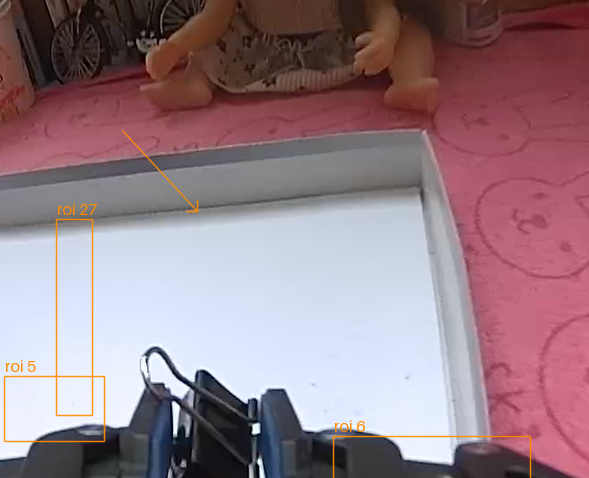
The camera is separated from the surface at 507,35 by 50 cm.
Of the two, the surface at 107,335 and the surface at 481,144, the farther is the surface at 481,144.
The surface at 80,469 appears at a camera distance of 8 cm.
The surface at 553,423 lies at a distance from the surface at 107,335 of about 19 cm.
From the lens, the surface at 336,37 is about 45 cm away.
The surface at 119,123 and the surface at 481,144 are 26 cm apart.
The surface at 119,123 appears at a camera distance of 48 cm.
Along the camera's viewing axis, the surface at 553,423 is 23 cm out.
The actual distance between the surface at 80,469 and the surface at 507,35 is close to 51 cm.
